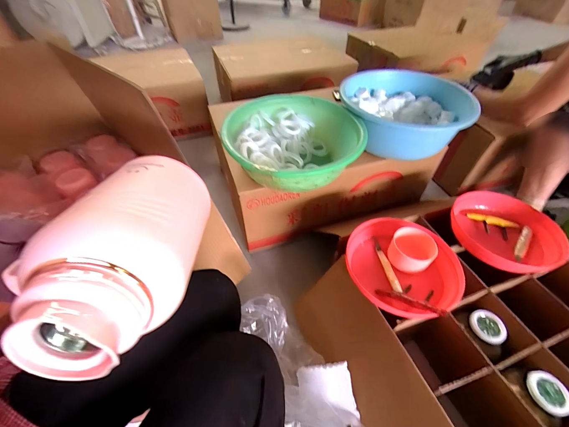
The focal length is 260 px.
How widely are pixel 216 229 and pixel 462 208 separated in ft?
2.214

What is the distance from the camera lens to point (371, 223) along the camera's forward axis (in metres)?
0.637

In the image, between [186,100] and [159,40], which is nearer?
[186,100]

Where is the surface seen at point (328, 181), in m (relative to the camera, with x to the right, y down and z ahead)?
(0.107, -0.077, 0.634)

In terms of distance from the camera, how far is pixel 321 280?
65.1 centimetres

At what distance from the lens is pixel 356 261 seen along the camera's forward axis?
604mm

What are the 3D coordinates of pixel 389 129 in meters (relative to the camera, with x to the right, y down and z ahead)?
(0.270, -0.215, 0.665)

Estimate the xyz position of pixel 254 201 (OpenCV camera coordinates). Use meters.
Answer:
(-0.080, -0.033, 0.695)

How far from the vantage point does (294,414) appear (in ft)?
1.588

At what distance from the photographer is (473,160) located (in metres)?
0.968

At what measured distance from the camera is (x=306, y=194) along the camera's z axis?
740 millimetres

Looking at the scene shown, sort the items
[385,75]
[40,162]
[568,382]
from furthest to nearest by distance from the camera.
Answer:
[385,75], [40,162], [568,382]

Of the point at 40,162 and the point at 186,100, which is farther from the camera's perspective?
the point at 186,100

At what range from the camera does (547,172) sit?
0.799 m

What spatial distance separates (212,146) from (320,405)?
1.095m

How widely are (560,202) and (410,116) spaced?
2.451 feet

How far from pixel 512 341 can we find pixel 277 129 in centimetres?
72.2

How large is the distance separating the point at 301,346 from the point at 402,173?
0.605 m

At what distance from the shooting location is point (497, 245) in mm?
648

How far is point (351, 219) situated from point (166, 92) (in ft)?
3.148

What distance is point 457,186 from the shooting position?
1.047 meters

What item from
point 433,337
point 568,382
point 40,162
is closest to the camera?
point 568,382

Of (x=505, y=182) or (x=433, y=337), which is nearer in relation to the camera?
(x=433, y=337)
